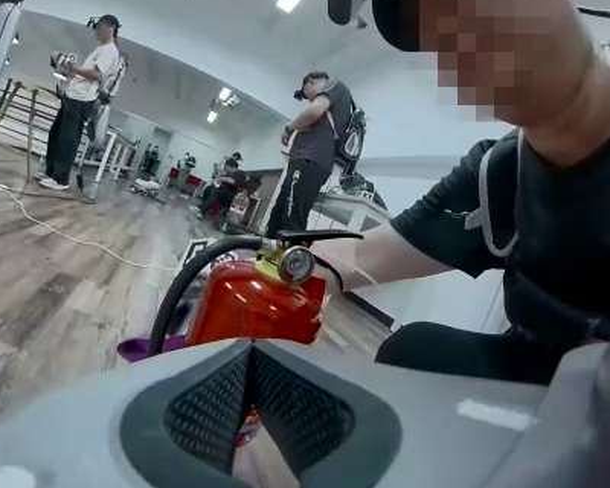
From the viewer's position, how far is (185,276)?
0.186 m

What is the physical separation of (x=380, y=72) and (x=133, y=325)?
3581 mm

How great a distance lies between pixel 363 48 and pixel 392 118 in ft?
4.246

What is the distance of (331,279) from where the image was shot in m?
0.287

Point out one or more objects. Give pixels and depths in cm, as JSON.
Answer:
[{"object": "extinguisher", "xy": [252, 299], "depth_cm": 19.4}]

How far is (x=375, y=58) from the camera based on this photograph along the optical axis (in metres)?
2.712

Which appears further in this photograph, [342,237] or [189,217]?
[189,217]

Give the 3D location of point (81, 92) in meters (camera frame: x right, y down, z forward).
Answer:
(-1.660, -1.195, 1.031)

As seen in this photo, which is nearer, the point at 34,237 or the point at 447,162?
the point at 34,237

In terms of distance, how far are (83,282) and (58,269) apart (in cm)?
11.6

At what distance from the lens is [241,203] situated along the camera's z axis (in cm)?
335.7

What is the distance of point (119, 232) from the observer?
1154 millimetres

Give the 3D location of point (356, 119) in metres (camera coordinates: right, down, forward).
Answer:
(0.352, -0.778, 1.386)

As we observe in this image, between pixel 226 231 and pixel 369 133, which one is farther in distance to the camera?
pixel 226 231

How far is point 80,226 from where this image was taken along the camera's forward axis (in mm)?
902

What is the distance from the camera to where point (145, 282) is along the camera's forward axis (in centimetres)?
81.9

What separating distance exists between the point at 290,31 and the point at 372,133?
2110mm

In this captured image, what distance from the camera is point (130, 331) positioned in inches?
20.80
